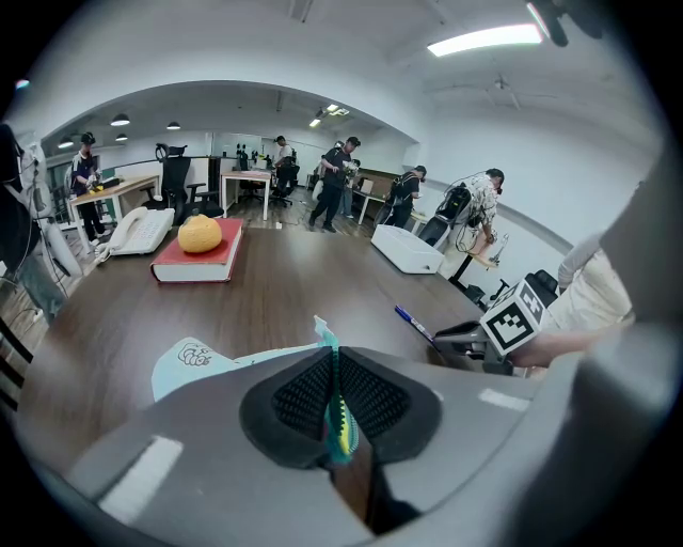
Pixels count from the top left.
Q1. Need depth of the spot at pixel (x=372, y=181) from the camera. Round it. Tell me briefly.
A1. Maybe 4.0 m.

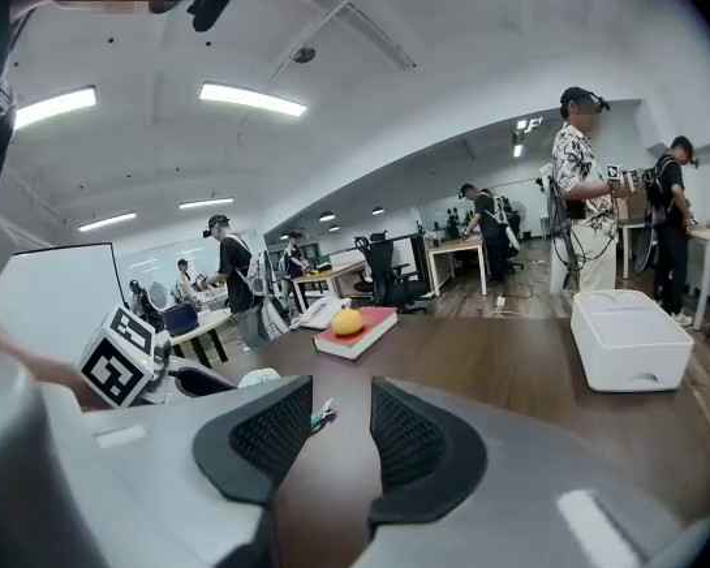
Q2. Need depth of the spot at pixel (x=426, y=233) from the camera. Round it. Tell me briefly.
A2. Maybe 3.0 m.

